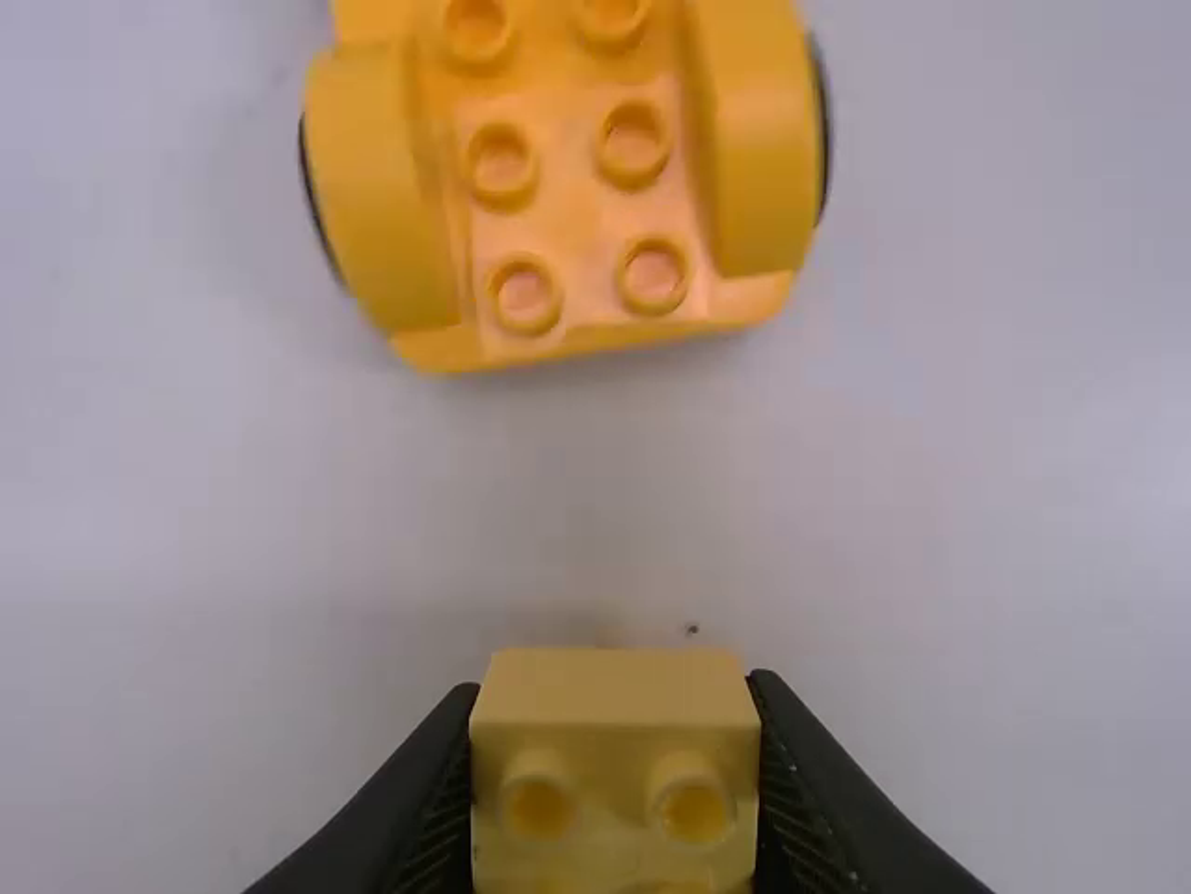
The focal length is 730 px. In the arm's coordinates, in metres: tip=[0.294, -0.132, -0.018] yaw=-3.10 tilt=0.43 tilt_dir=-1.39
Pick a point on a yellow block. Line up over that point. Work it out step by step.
Yellow block: at (615, 712)
Spot straight below the gripper: (615, 717)
Offset right in the picture ≈ 0.001 m
Offset up in the picture ≈ 0.007 m
Picture right, in the arm's axes = (cos(yaw), sin(yaw)) = (cos(-3.10), sin(-3.10)) = (-0.999, -0.042)
Picture up, in the arm's axes = (-sin(yaw), cos(yaw)) = (0.042, -0.999)
Move = offset right × picture right + offset up × picture up = 0.001 × (-0.999, -0.042) + 0.007 × (0.042, -0.999) = (-0.001, -0.007) m
Target = tip + move = (0.294, -0.132) + (-0.001, -0.007) = (0.293, -0.139) m
Distance to move = √((-0.001)² + (-0.007)²) = 0.007 m
Lined up to begin with (within 0.02 m)? 0.007 < 0.02, so yes
